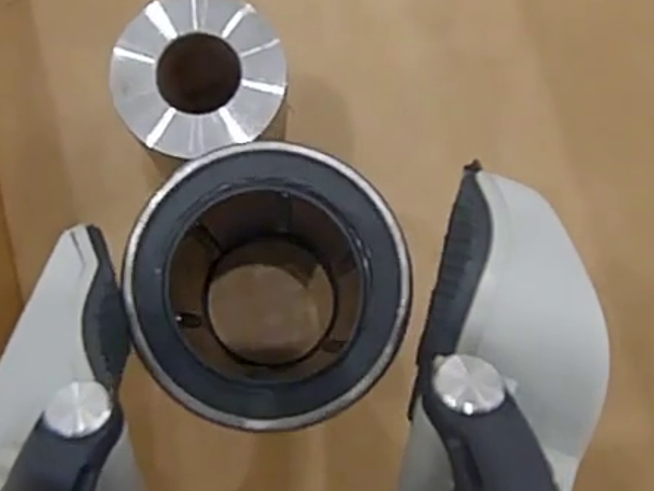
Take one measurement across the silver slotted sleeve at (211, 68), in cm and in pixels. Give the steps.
True size ≈ 3.7 cm
Opposite edges: (111, 93), (285, 51)
Size in pixels = √((285 − 111)² + (93 − 51)²) = 179 px
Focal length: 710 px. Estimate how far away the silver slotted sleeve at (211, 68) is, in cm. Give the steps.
Distance from the camera = focal length × true size ÷ size in pixels = 710 × 3.7 ÷ 179 = 14.7 cm
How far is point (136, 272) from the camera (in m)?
0.114
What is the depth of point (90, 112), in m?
0.197
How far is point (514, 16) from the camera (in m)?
0.201
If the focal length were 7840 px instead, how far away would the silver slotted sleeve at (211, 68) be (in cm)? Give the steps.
Distance from the camera = focal length × true size ÷ size in pixels = 7840 × 3.7 ÷ 179 = 162.1 cm
